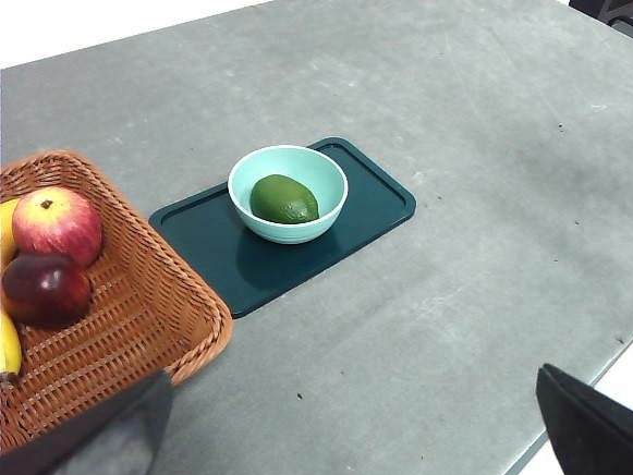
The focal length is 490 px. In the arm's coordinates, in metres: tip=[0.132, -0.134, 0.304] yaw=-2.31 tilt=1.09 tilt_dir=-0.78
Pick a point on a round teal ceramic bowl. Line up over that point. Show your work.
Round teal ceramic bowl: pixel (288, 232)
Where the gripper would land: below the image
Offset right in the image ≈ -0.053 m
Offset up in the image ≈ 0.285 m
Image right, in the arm's axes = (cos(yaw), sin(yaw)) = (cos(-2.31), sin(-2.31)) = (-0.674, -0.739)
Image up, in the arm's axes = (-sin(yaw), cos(yaw)) = (0.739, -0.674)
Move = offset right × image right + offset up × image up = -0.053 × (-0.674, -0.739) + 0.285 × (0.739, -0.674) = (0.246, -0.153) m
Goal = tip + move = (0.132, -0.134) + (0.246, -0.153) = (0.378, -0.287) m
Length of the move = √(0.246² + (-0.153)²) = 0.290 m
Lined up already (within 0.02 m)? 0.290 ≥ 0.02, so no
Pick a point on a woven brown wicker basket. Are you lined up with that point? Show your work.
Woven brown wicker basket: pixel (110, 316)
Where the gripper would land: below the image
Offset right in the image ≈ -0.201 m
Offset up in the image ≈ 0.198 m
Image right, in the arm's axes = (cos(yaw), sin(yaw)) = (cos(-2.31), sin(-2.31)) = (-0.674, -0.739)
Image up, in the arm's axes = (-sin(yaw), cos(yaw)) = (0.739, -0.674)
Move = offset right × image right + offset up × image up = -0.201 × (-0.674, -0.739) + 0.198 × (0.739, -0.674) = (0.282, 0.015) m
Goal = tip + move = (0.132, -0.134) + (0.282, 0.015) = (0.414, -0.119) m
Length of the move = √(0.282² + 0.015²) = 0.282 m
Lined up (within 0.02 m)? 0.282 ≥ 0.02, so no
